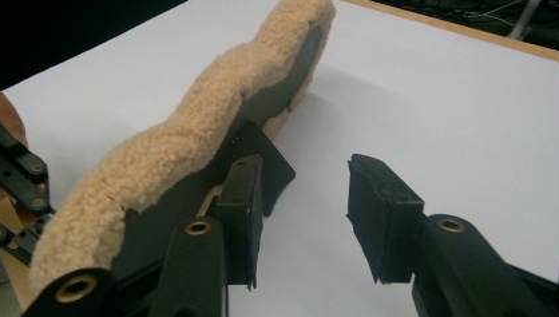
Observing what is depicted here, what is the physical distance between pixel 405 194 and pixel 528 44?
1.393 ft

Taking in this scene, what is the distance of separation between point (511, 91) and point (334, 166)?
0.713 ft

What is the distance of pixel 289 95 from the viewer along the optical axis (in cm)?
28.4

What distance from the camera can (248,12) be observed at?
1.532ft

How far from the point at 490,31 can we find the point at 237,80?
1771 millimetres

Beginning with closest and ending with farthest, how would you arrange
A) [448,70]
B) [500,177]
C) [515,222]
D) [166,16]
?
[515,222] < [500,177] < [448,70] < [166,16]

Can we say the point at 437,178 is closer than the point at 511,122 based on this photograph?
Yes

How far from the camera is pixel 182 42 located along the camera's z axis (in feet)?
1.41

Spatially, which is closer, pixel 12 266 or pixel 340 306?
pixel 340 306

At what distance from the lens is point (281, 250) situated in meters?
0.23

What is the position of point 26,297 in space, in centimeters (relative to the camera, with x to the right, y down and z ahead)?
(-20.6, 11.3, 23.5)

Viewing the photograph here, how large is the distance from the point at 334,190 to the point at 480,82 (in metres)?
0.22

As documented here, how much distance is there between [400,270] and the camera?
0.07 meters

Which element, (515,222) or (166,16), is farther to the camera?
(166,16)

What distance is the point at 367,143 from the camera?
284mm

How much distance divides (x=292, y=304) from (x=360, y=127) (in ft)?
0.59

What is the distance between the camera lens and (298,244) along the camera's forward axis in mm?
229

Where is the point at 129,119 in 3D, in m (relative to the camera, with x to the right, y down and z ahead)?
(-0.174, -0.045, 0.335)

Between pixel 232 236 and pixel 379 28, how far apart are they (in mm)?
419

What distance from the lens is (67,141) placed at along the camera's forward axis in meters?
0.32

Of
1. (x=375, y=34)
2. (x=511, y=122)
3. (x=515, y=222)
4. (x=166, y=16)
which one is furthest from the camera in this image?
(x=166, y=16)

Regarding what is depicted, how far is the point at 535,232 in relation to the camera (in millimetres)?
219

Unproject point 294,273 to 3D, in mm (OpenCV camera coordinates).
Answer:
(11, 85, 215)
